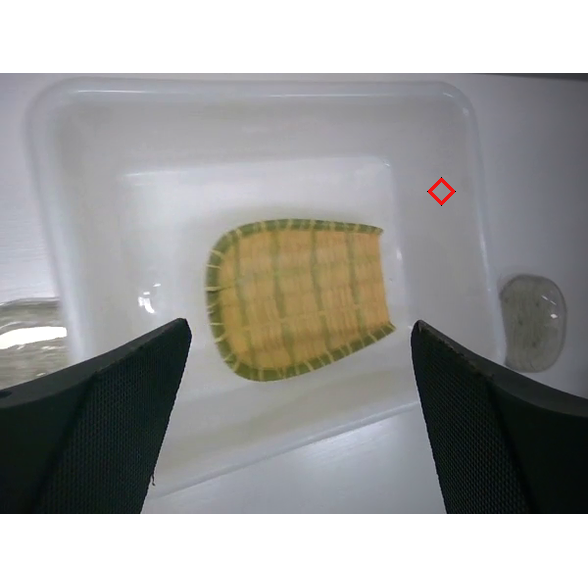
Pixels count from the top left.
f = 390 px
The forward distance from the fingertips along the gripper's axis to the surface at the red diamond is 28 cm.
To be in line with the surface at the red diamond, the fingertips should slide 15 cm right.
